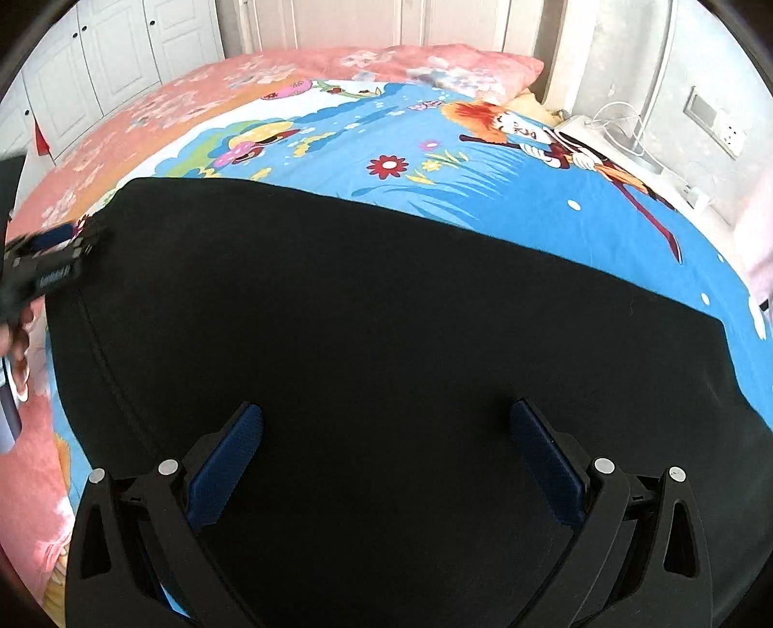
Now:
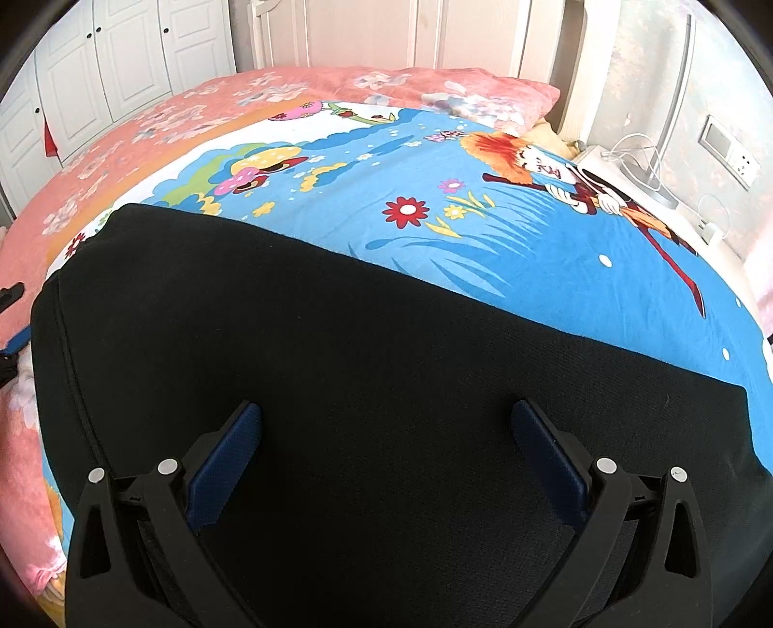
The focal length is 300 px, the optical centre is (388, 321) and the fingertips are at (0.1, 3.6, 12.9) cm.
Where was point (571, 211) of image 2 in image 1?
[543, 165]
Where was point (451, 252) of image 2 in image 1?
[426, 195]
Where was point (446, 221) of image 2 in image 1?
[423, 173]
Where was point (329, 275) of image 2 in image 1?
[323, 213]
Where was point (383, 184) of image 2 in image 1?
[367, 146]
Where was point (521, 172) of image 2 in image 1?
[497, 133]
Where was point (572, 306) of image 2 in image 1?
[537, 238]
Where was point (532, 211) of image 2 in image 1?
[504, 164]
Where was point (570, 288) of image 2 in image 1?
[536, 224]
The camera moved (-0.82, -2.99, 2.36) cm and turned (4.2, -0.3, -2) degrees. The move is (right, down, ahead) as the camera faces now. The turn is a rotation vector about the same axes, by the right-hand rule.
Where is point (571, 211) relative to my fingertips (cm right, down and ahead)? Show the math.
In image 1: (543, 165)
Lens distortion: too large to triangulate
Depth ~ 21.8 cm
Right of the camera ~ 16.4 cm
Down from the camera ~ -9.8 cm
Offset = (right, down, depth) - fingertips = (16.4, -9.8, 21.8) - (0.1, 3.6, 12.9) = (16.3, -13.4, 8.9) cm
Is that point where the fingertips would close? no
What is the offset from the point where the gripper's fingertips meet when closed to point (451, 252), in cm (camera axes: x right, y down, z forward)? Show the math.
In image 1: (426, 195)
Lens distortion: too large to triangulate
Depth ~ 17.6 cm
Right of the camera = (x - centre x) * depth / focal length = (451 - 388) * 17.6 / 300 = 3.7 cm
Down from the camera = (y - centre y) * depth / focal length = (252 - 321) * 17.6 / 300 = -4.0 cm
Offset = (right, down, depth) - fingertips = (3.7, -4.0, 17.6) - (0.1, 3.6, 12.9) = (3.6, -7.6, 4.7) cm
Is that point where the fingertips would close? no
